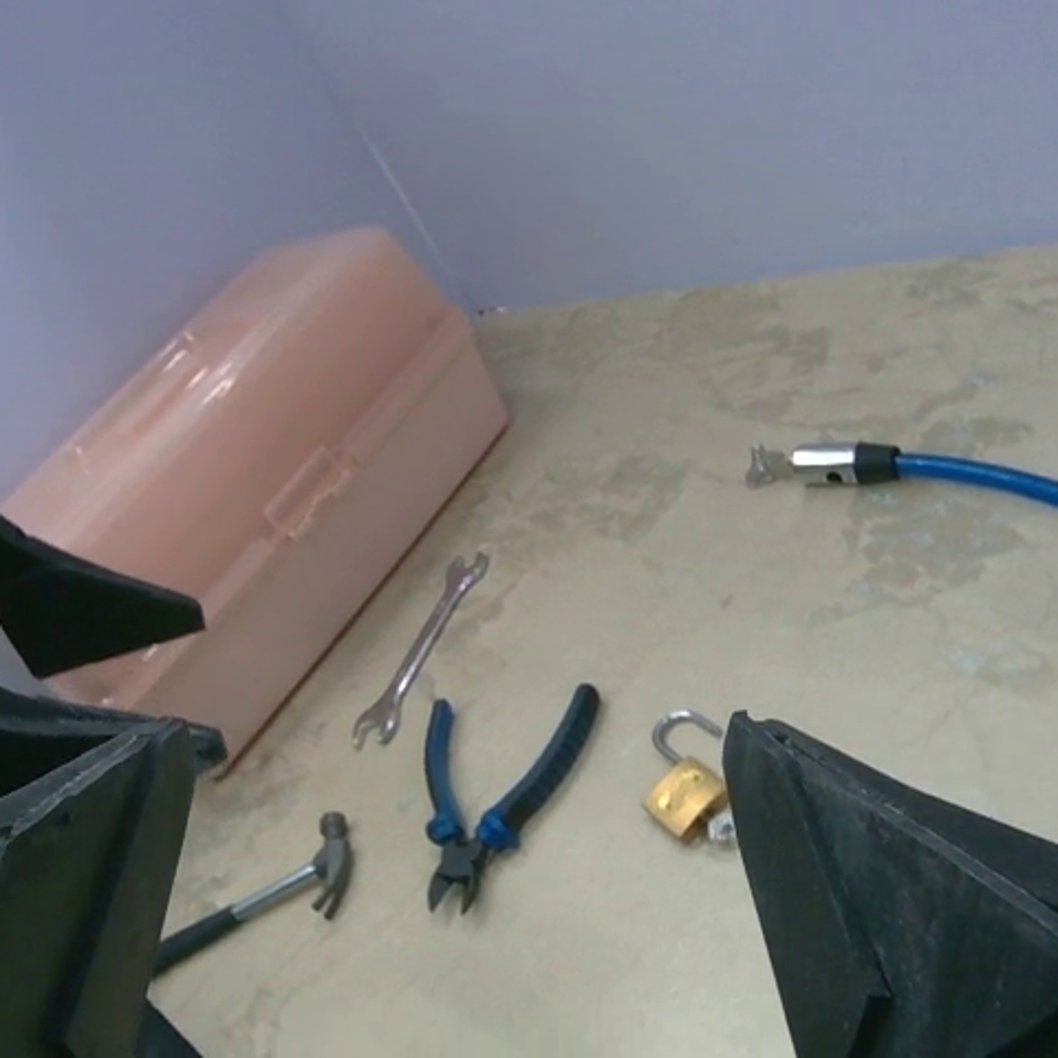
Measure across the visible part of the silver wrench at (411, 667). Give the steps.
True span ~ 15.8 cm
Endpoints: (373, 730), (480, 553)
Span in the image = sqrt((480 - 373)**2 + (730 - 553)**2) = 207 px
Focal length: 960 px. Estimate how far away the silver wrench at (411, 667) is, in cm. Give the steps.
Distance from the camera = focal length * true span / span in the image = 960 * 15.8 / 207 = 73.3 cm
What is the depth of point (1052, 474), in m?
0.510
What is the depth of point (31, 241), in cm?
77.5
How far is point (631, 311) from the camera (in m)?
0.874
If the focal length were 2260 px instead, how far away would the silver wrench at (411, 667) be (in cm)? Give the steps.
Distance from the camera = focal length * true span / span in the image = 2260 * 15.8 / 207 = 172.5 cm
